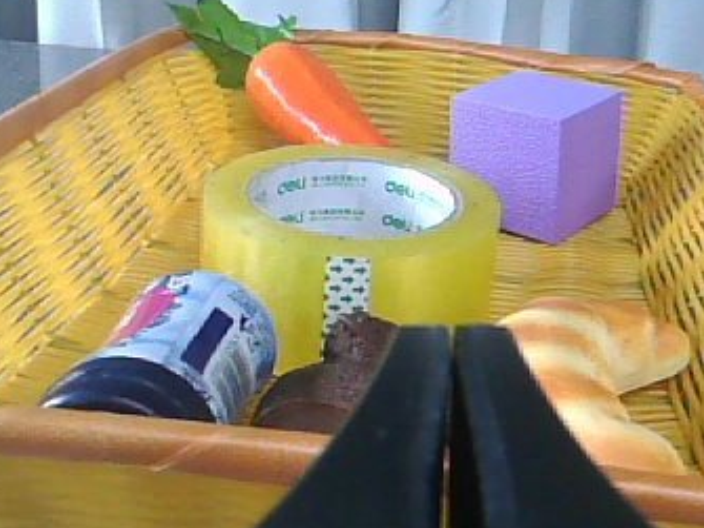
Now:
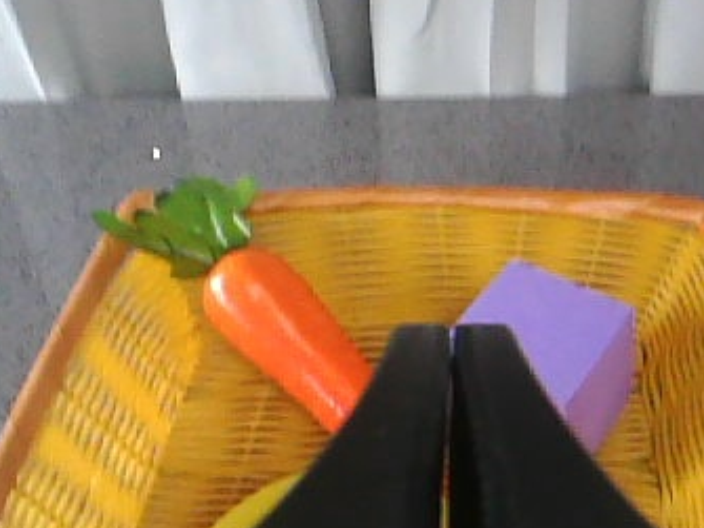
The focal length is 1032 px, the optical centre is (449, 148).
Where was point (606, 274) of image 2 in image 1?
hidden
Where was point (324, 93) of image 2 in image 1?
hidden
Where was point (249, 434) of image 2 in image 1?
hidden
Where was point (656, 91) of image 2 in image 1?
hidden
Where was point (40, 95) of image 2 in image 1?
[97, 40]
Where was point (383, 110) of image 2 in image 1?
hidden
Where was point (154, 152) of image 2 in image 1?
hidden
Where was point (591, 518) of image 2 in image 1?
on the gripper
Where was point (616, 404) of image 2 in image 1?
[603, 185]
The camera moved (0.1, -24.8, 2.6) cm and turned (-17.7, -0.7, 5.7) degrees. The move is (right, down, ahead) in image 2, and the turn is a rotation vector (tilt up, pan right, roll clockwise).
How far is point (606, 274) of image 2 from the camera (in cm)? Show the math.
In image 1: hidden, so can't triangulate
Depth by eye ~ 49.6 cm
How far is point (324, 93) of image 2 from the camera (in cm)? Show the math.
In image 1: hidden, so can't triangulate
Depth by eye ~ 68.9 cm
